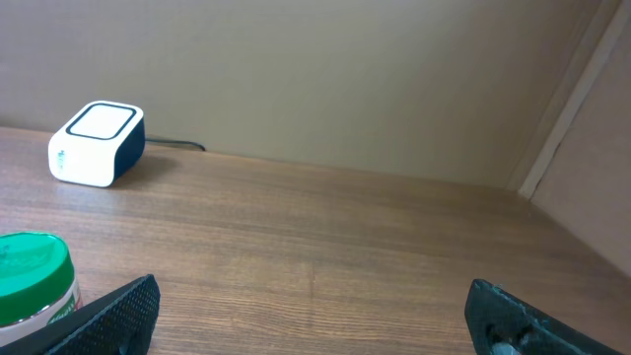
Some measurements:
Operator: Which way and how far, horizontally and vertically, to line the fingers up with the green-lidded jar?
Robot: Left by 6.9 inches and down by 3.3 inches
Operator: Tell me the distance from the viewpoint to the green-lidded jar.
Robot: 8.0 inches
